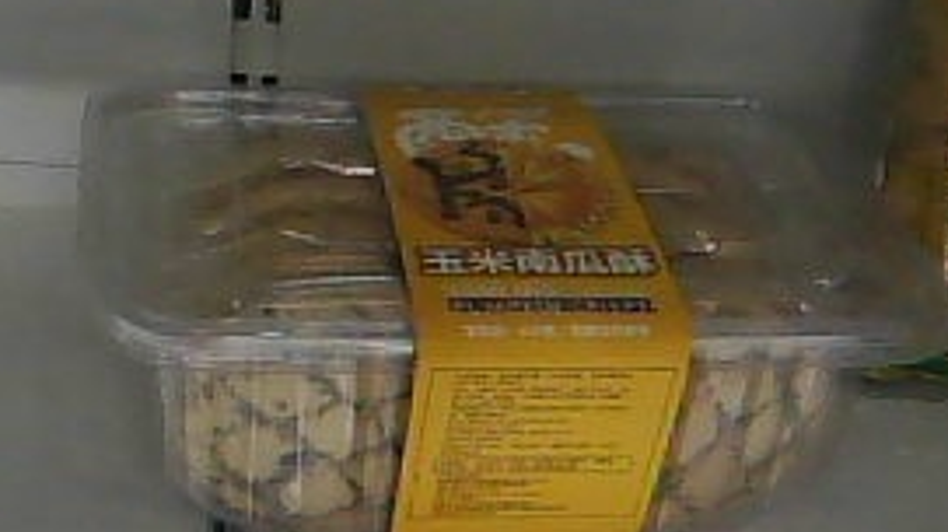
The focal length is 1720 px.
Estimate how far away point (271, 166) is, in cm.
51.7
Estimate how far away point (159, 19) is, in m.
0.625
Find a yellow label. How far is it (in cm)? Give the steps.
Pixel: (543, 299)
Opposite edges: (416, 323), (684, 308)
Size in the image = sqrt((684 - 416)^2 + (323 - 308)^2) = 268 px
Physical size ≈ 7.2 cm
Distance = focal length * physical size / size in the image = 1720 * 7.2 / 268 = 46.2 cm
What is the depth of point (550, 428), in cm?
46.1
